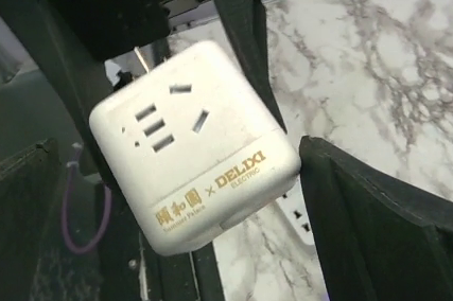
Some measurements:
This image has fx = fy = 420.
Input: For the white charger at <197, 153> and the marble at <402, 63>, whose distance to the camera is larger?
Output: The marble, by depth.
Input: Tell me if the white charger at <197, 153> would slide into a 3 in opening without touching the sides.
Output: yes
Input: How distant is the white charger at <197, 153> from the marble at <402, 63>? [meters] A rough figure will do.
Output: 0.61 m
